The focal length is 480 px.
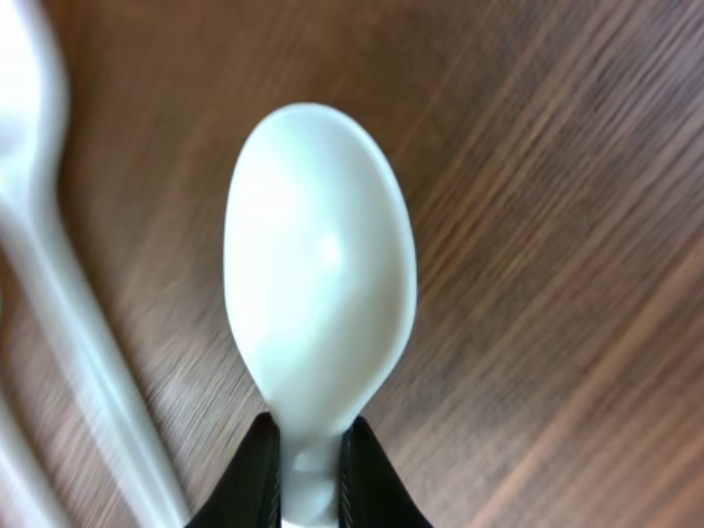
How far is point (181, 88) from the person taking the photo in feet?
0.284

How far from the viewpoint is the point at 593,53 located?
83 millimetres

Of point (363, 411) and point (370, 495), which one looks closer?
point (370, 495)

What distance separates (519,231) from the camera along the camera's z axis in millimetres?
92

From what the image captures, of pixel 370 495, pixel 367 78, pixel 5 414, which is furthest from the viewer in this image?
pixel 5 414

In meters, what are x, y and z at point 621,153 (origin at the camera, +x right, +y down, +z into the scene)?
(0.047, -0.020, 0.088)

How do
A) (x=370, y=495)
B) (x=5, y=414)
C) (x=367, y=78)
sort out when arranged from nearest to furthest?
(x=370, y=495)
(x=367, y=78)
(x=5, y=414)

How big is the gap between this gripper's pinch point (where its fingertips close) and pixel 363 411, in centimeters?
1.4

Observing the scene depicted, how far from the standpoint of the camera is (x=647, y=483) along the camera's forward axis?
0.106 metres

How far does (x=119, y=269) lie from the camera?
0.097m

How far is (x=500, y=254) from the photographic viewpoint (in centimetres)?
9.3

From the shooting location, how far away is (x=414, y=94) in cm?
8.6

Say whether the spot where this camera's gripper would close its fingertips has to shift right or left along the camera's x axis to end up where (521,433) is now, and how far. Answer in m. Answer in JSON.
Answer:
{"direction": "right", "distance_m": 0.044}

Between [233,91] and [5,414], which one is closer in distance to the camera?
[233,91]

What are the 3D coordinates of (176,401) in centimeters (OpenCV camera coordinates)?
(-4.0, 3.1, 10.5)

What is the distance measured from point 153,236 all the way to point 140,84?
3.0cm

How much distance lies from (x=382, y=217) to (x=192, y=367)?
54 millimetres

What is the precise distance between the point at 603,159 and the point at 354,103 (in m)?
0.045

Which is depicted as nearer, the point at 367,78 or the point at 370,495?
the point at 370,495

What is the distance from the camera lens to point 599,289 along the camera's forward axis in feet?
0.310

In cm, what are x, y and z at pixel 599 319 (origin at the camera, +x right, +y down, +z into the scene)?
(4.8, 1.1, 9.6)

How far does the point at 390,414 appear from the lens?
10.4cm

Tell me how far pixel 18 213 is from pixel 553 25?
0.351 feet

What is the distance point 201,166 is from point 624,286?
0.275 feet

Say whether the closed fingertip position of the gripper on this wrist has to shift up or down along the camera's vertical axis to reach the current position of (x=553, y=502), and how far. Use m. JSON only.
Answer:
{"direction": "down", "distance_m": 0.018}

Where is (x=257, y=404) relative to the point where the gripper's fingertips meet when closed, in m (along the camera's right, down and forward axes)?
(-0.013, -0.003, 0.010)
